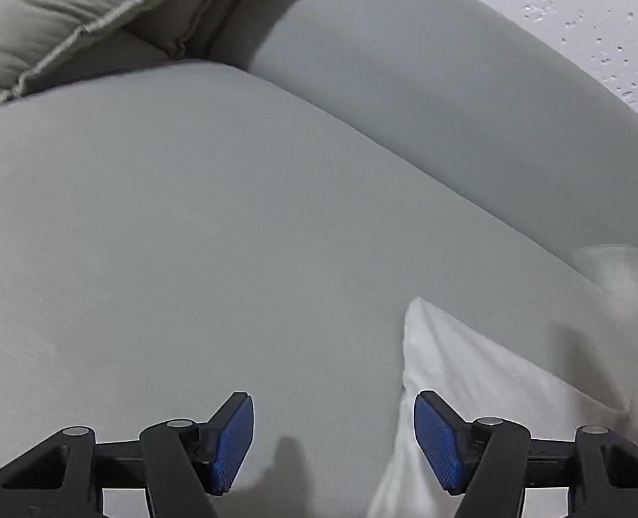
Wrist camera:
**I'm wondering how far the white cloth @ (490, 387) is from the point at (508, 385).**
2.2 cm.

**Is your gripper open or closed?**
The gripper is open.

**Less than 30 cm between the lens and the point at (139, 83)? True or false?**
False.

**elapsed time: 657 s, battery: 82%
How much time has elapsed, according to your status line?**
657 s

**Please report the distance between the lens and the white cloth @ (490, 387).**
31.7 cm.

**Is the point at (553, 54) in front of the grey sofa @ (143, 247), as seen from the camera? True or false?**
False.

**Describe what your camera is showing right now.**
A smooth grey surface that looks like a sofa seat, with a white cloth at the lower right, grey cushions at the upper left and two black gripper fingers with blue pads along the bottom edge.

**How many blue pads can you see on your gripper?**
Two blue pads.

